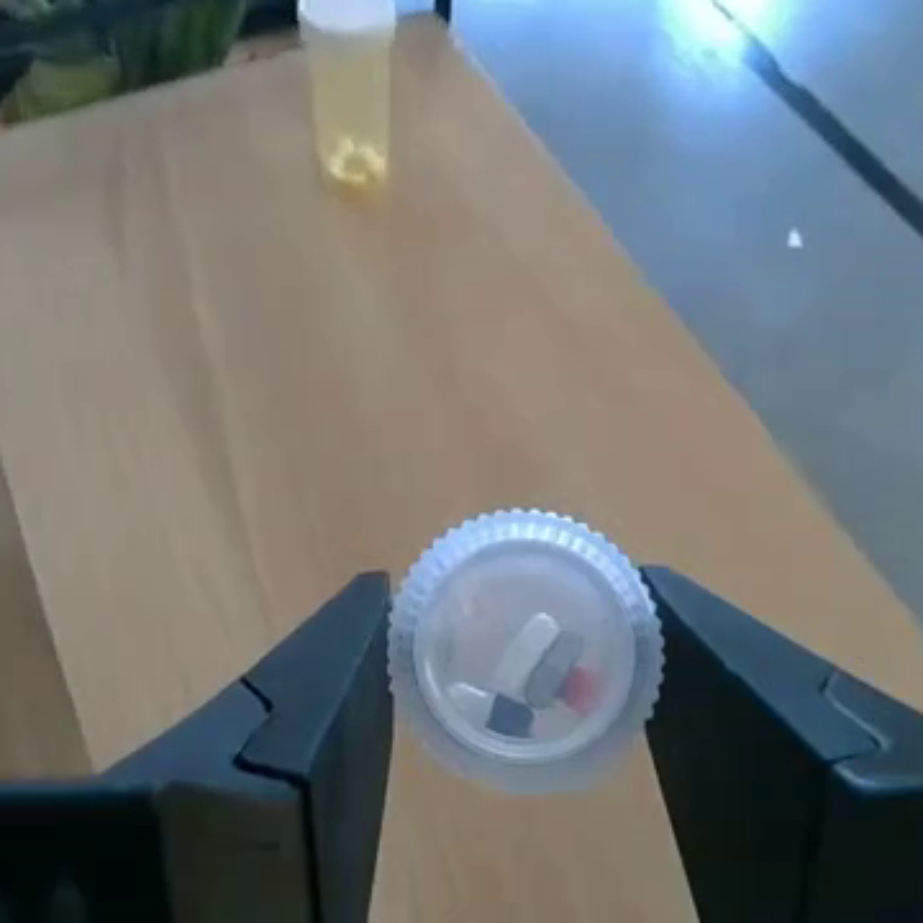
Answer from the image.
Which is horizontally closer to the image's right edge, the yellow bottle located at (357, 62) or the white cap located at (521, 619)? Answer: the white cap
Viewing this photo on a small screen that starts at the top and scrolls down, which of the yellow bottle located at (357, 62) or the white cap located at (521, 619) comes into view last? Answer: the white cap
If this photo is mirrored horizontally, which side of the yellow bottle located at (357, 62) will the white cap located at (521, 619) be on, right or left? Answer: left
